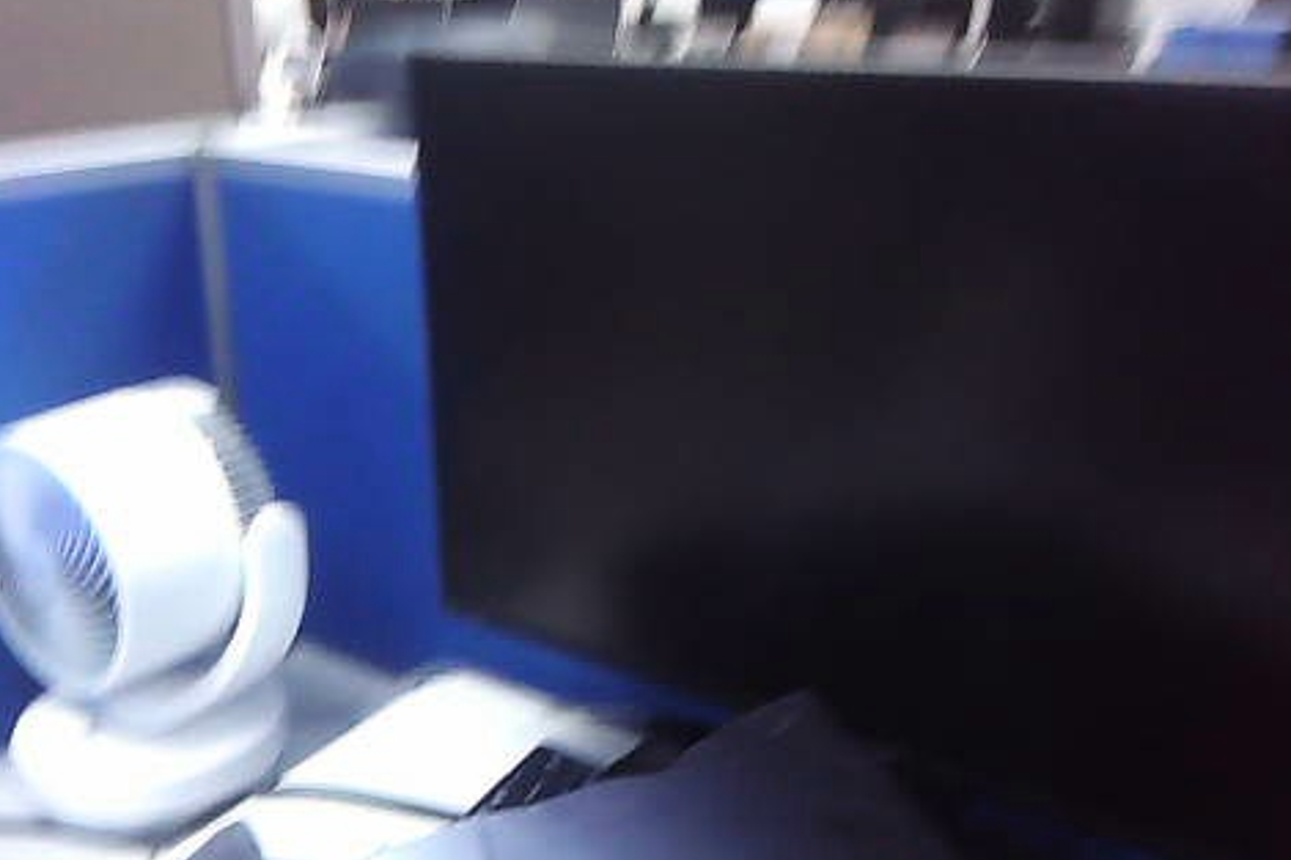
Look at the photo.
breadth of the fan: 23 centimetres
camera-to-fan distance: 84 centimetres
